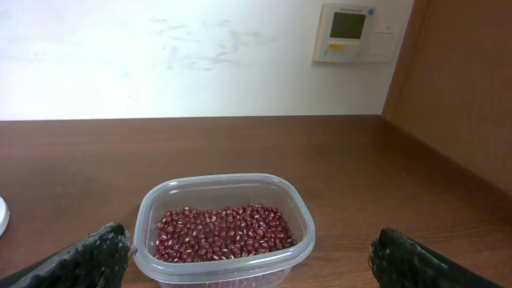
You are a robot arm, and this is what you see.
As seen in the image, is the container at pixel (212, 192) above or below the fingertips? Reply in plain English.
The container at pixel (212, 192) appears above the fingertips in the image.
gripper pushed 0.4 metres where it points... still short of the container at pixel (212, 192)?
No
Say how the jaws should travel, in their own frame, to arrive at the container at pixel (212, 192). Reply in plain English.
The hand-frame displacement from the fingertips to the container at pixel (212, 192) is 0.048 metres to the left, 0.101 metres down and 0.172 metres forward.
